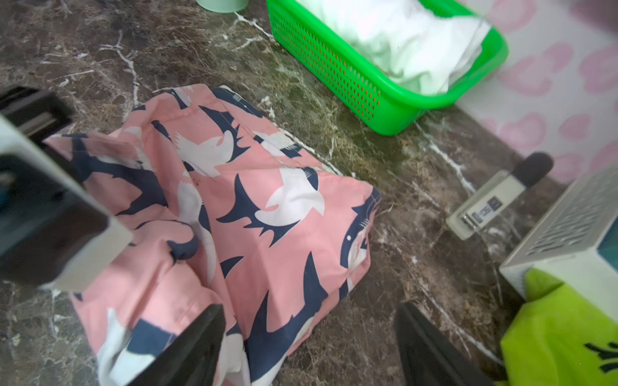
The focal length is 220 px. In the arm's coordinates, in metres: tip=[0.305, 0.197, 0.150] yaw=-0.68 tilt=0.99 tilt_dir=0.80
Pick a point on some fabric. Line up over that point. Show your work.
Fabric: pixel (249, 225)
Going straight down, the gripper lands at: (289, 322)
Offset right in the image ≈ -0.049 m
Offset up in the image ≈ 0.088 m
Image right, in the arm's axes = (cos(yaw), sin(yaw)) = (cos(-0.68), sin(-0.68)) = (0.778, -0.629)
Image up, in the arm's axes = (-sin(yaw), cos(yaw)) = (0.629, 0.778)
Move = offset right · image right + offset up · image up = -0.049 · (0.778, -0.629) + 0.088 · (0.629, 0.778) = (0.017, 0.099) m
Goal = tip + move = (0.305, 0.197) + (0.017, 0.099) = (0.322, 0.296) m
Distance to move = √(0.017² + 0.099²) = 0.100 m
Already lined up (within 0.02 m)? 0.100 ≥ 0.02, so no
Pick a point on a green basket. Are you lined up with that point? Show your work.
Green basket: pixel (387, 106)
Going straight down, the gripper lands at: (289, 322)
Offset right in the image ≈ 0.111 m
Offset up in the image ≈ 0.227 m
Image right, in the arm's axes = (cos(yaw), sin(yaw)) = (cos(-0.68), sin(-0.68)) = (0.778, -0.629)
Image up, in the arm's axes = (-sin(yaw), cos(yaw)) = (0.629, 0.778)
Move = offset right · image right + offset up · image up = 0.111 · (0.778, -0.629) + 0.227 · (0.629, 0.778) = (0.229, 0.107) m
Goal = tip + move = (0.305, 0.197) + (0.229, 0.107) = (0.534, 0.304) m
Distance to move = √(0.229² + 0.107²) = 0.253 m
Lined up (within 0.02 m)? 0.253 ≥ 0.02, so no
